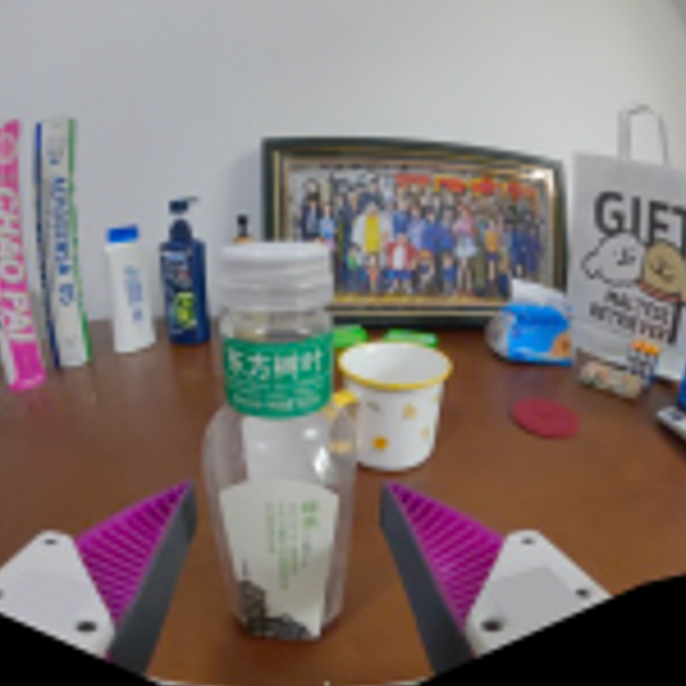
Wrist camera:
### In terms of depth, which comes first from the camera: the red lid at (546,413) or the wooden table at (52,468)?
The wooden table.

### Let me know the depth of the pale yellow cup at (391,400).
0.308 m.

### Work out whether pixel (93,80) or pixel (29,509) is the more distant one.
Pixel (93,80).

### In this photo, does pixel (363,61) lie less than 1 m from the point the shot was taken from? Return a boolean.
True

### Which is farther from the spot the photo was taken from, pixel (285,413) or pixel (413,235)?
Pixel (413,235).

### Say the depth of pixel (455,134).
0.708 m.

